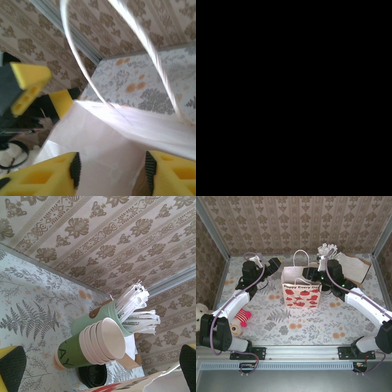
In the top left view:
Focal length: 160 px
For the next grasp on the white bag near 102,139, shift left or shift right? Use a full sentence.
In the photo, the white bag near 102,139 is found to the left of the gripper.
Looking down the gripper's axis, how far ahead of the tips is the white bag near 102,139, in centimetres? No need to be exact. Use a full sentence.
The remaining forward travel before the fingers are even with the white bag near 102,139 is 12 centimetres.
